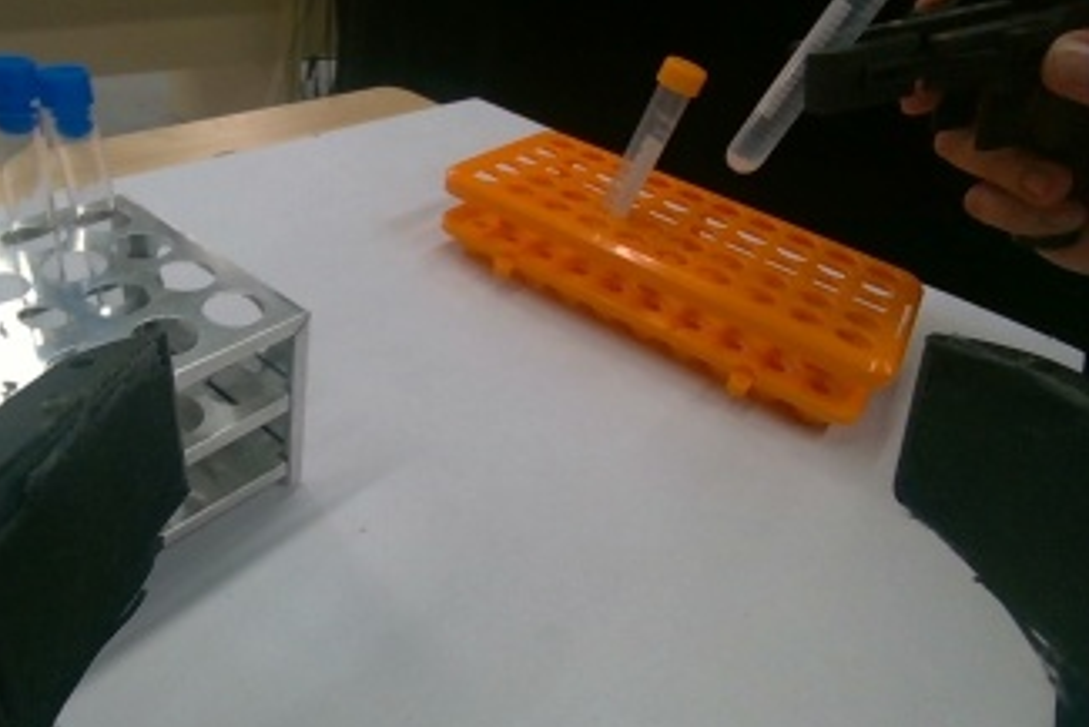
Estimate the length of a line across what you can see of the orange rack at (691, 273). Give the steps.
Real span ~ 23.8 cm
Edge pixels: (448, 181), (901, 367)
Span in the image = sqrt((901 - 448)**2 + (367 - 181)**2) = 490 px
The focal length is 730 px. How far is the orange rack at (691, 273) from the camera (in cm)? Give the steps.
Distance from the camera = focal length * real span / span in the image = 730 * 23.8 / 490 = 35.5 cm
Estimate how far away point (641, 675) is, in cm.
22.8
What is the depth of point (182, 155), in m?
0.519
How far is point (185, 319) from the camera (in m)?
0.213
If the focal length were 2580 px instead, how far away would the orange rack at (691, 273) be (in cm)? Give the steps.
Distance from the camera = focal length * real span / span in the image = 2580 * 23.8 / 490 = 125.3 cm
